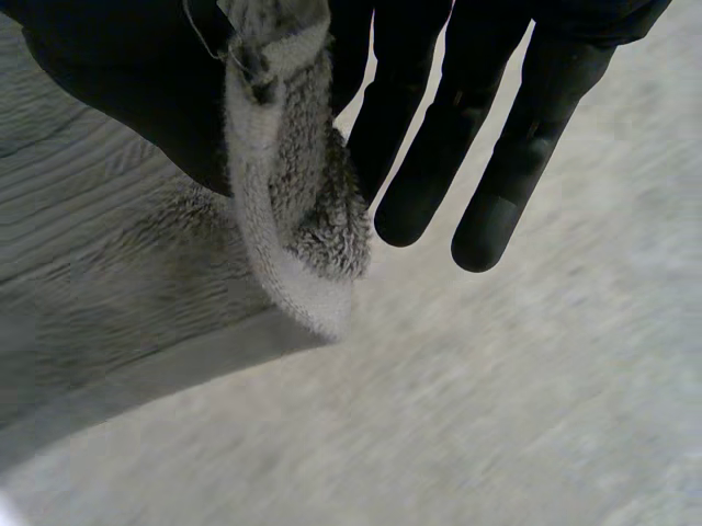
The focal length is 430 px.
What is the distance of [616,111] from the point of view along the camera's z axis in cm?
67.4

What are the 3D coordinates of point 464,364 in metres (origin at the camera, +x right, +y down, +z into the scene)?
(0.173, 0.155, 0.638)

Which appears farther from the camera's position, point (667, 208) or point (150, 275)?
point (667, 208)

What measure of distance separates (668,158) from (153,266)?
0.81 m

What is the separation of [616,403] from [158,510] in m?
0.72

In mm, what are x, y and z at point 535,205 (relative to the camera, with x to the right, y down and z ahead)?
(284, -82, 649)

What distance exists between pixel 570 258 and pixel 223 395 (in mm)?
552

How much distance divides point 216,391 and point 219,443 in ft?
0.23

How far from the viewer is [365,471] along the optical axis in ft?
2.01

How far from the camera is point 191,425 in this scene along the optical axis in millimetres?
548

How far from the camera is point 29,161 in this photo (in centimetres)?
47.7

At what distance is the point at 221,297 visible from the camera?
21.37 inches

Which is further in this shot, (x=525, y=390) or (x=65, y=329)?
(x=525, y=390)

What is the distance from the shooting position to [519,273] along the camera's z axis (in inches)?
25.56

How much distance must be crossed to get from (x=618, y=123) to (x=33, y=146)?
0.81 metres

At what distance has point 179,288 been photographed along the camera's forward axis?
0.53 meters

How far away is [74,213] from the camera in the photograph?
0.49 meters

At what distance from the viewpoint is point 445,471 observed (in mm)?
646

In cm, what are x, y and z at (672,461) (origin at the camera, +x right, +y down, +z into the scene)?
(57.5, 35.8, 75.6)

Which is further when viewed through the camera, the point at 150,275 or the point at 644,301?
the point at 644,301

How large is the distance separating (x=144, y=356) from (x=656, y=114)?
848 millimetres
